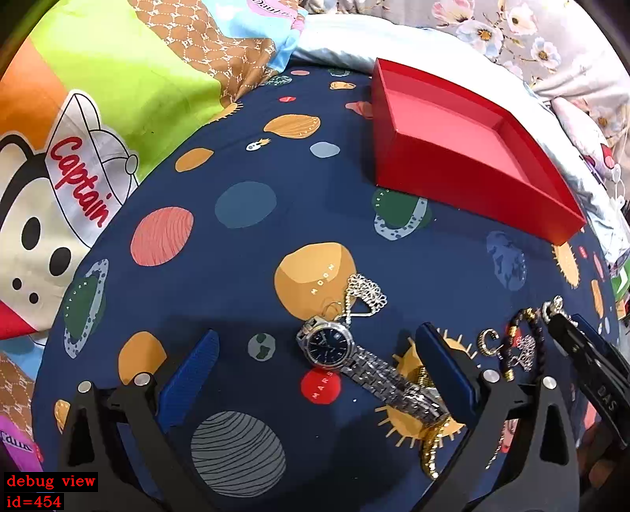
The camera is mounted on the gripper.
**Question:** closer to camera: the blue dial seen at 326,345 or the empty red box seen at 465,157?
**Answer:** blue dial

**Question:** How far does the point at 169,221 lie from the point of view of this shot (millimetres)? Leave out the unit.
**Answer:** 141

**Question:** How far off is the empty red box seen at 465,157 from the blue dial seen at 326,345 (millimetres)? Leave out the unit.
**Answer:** 149

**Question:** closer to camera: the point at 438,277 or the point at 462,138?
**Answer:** point at 438,277

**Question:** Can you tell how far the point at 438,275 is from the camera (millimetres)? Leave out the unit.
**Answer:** 139

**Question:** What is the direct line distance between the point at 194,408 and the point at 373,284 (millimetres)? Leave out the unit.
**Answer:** 116

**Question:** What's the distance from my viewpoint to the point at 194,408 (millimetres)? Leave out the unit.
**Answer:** 90

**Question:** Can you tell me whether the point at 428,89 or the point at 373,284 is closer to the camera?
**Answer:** point at 373,284

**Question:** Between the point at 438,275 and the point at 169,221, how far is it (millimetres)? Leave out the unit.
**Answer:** 179

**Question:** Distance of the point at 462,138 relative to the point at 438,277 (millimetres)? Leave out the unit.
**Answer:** 217

